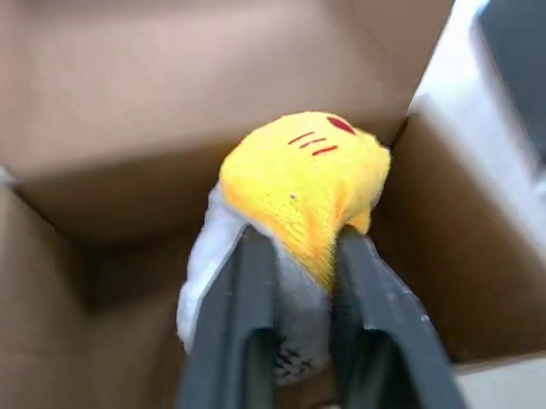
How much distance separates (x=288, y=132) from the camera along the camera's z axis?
9.4cm

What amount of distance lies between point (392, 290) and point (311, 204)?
0.082ft

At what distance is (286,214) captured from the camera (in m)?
0.076

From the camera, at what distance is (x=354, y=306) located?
0.061 meters

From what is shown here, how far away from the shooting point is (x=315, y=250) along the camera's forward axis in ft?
0.237

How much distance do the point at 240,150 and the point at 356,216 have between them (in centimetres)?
3.9

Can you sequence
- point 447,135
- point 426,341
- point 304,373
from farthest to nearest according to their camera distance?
1. point 447,135
2. point 304,373
3. point 426,341

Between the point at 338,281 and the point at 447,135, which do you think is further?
the point at 447,135

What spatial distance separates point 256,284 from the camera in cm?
6.2

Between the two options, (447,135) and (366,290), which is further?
(447,135)

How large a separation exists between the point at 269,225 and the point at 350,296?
24 millimetres

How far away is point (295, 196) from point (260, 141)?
2.4 centimetres

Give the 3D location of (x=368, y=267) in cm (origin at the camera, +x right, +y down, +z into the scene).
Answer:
(1.9, 1.2, 6.5)

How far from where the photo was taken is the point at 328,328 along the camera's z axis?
7.6 centimetres

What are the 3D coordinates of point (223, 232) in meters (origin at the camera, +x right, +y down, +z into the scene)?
(-0.013, 0.007, 0.086)

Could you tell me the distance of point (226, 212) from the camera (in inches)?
3.49

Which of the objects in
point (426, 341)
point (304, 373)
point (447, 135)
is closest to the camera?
point (426, 341)

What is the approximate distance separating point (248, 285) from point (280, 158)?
36 millimetres

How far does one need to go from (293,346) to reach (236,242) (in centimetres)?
2.7

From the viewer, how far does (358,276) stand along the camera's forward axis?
63 millimetres

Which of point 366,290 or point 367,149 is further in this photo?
point 367,149

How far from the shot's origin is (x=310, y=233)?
74mm

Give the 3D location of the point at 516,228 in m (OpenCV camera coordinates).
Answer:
(0.089, 0.008, 0.121)
